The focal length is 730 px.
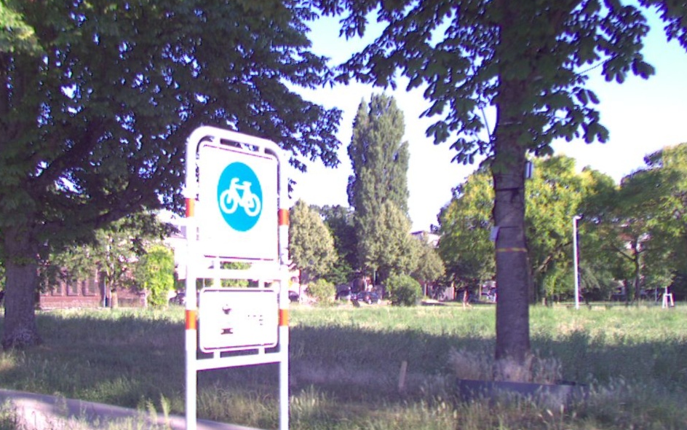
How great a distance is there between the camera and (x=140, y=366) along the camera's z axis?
11764 millimetres

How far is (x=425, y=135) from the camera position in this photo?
299 inches

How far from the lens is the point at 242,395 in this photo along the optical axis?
9145mm

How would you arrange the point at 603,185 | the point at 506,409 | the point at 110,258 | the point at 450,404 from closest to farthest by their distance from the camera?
the point at 506,409 → the point at 450,404 → the point at 603,185 → the point at 110,258

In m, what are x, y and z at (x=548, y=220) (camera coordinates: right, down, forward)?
(9.70, 0.32, 36.52)

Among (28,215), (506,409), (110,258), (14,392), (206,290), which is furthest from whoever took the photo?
(206,290)

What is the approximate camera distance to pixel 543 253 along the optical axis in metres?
45.3

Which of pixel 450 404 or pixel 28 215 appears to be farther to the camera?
pixel 28 215

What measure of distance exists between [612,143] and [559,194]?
2994 centimetres

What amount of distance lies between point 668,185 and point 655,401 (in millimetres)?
28800

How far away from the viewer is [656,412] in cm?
730

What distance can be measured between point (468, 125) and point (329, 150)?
658 centimetres

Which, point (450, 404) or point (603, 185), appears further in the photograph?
point (603, 185)

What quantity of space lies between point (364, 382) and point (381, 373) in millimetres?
2281

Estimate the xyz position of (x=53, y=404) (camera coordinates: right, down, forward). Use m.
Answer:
(-3.80, 2.41, 9.01)

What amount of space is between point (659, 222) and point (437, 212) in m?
10.5

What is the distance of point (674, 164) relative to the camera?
35.7m

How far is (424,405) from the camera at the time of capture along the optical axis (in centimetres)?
799

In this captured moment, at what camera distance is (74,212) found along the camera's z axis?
16.0 m

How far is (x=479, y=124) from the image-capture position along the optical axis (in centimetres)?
795

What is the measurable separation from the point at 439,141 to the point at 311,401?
10.7 ft

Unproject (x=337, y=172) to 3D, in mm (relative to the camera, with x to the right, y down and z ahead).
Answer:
(-176, -861, 15594)

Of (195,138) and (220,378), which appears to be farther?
(195,138)
